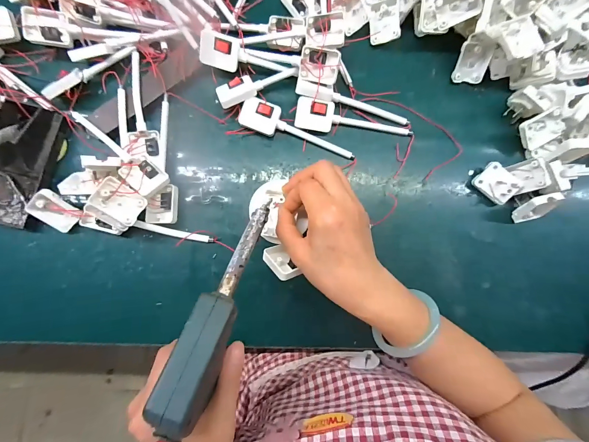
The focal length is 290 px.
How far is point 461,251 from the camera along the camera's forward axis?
1.236ft

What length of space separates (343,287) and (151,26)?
405 mm

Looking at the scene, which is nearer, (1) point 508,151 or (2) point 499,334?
(2) point 499,334

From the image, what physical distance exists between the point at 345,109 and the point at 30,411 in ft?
4.494

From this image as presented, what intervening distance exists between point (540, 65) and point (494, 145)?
105mm

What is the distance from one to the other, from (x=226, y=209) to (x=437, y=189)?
0.915 ft

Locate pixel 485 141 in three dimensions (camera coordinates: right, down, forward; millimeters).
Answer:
(266, -111, 407)

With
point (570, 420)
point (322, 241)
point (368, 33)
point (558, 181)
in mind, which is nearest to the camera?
point (322, 241)

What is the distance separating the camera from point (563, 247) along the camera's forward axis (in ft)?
1.281

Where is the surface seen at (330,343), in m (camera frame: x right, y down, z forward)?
(0.045, 0.153, 0.366)

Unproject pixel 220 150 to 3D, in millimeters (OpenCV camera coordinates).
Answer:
(-97, -92, 383)

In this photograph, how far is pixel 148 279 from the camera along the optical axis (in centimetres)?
37.1

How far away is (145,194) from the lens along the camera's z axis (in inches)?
13.09

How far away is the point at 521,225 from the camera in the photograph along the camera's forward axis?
1.270 ft

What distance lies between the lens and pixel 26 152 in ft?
1.129

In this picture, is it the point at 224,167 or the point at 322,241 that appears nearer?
the point at 322,241

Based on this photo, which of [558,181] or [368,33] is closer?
[558,181]

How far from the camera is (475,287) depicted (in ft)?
1.232

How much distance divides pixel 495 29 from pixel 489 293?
324 mm

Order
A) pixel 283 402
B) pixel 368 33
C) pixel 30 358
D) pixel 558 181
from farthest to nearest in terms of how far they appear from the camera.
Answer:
pixel 30 358 > pixel 368 33 > pixel 558 181 > pixel 283 402

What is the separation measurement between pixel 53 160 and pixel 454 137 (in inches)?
20.58

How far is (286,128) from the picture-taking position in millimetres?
380

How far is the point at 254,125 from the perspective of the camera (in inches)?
14.69
